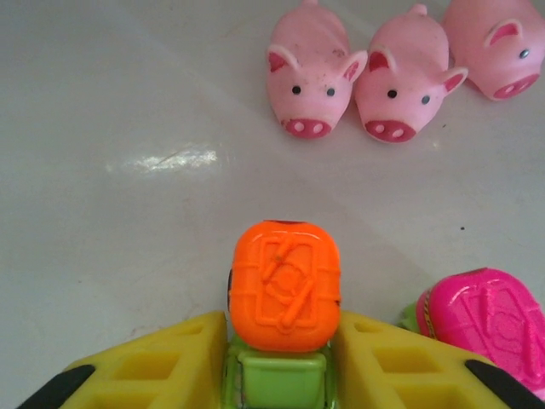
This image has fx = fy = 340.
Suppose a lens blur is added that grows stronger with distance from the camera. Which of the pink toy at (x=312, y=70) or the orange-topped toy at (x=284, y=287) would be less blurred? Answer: the orange-topped toy
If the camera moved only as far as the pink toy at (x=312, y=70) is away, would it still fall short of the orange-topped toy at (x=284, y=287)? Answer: no
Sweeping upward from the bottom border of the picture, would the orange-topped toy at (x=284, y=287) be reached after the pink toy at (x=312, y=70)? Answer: no
